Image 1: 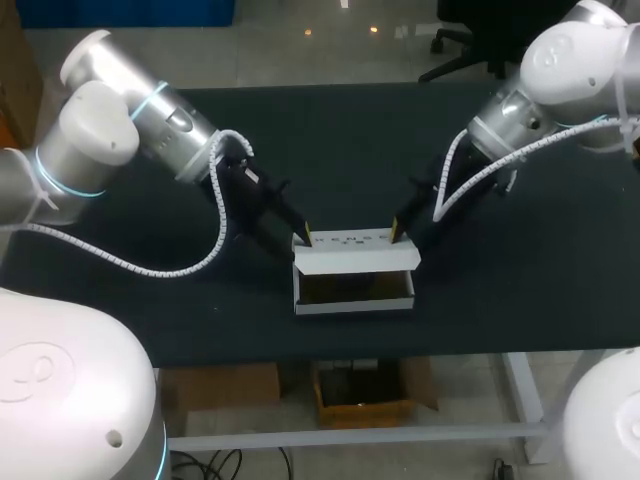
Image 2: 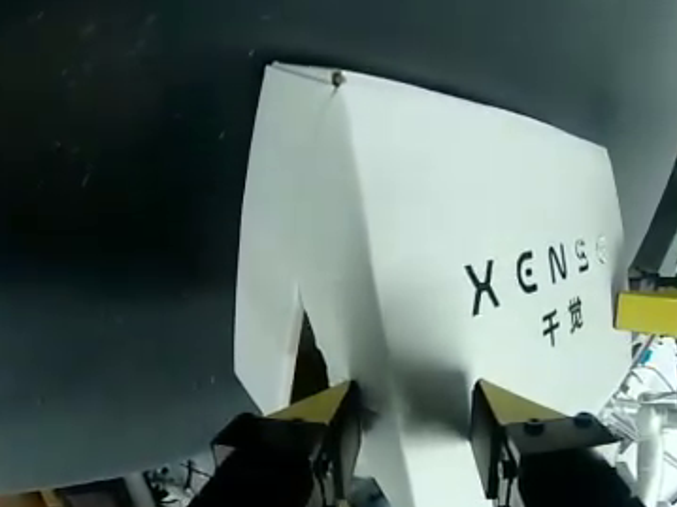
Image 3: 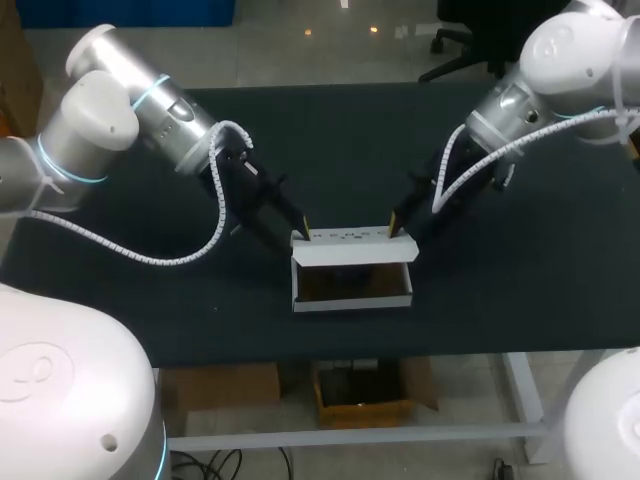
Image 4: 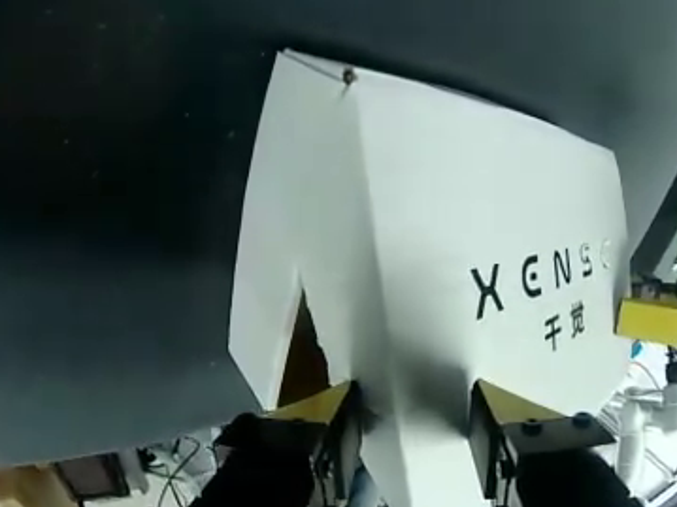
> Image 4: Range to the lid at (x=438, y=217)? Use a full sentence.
From the lens, the lid at (x=438, y=217) is about 108 millimeters away.
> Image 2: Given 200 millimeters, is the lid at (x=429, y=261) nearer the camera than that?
Yep
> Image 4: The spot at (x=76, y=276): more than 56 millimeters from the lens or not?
Yep
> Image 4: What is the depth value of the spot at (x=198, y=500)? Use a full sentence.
The spot at (x=198, y=500) appears at a camera distance of 64 millimeters.
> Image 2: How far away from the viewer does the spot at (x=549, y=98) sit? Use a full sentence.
The distance between the lens and the spot at (x=549, y=98) is 210 millimeters.
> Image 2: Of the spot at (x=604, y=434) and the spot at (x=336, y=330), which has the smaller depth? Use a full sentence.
Of the spot at (x=604, y=434) and the spot at (x=336, y=330), the one in front from the camera's view is the spot at (x=604, y=434).
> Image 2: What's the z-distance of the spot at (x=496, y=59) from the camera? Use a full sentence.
The camera sees the spot at (x=496, y=59) at a depth of 173 millimeters.
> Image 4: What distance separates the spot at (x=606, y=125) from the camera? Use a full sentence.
The spot at (x=606, y=125) lies at roughly 253 millimeters from the camera.
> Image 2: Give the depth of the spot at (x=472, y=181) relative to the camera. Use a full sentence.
From where the picture was taken, the spot at (x=472, y=181) is about 119 millimeters away.
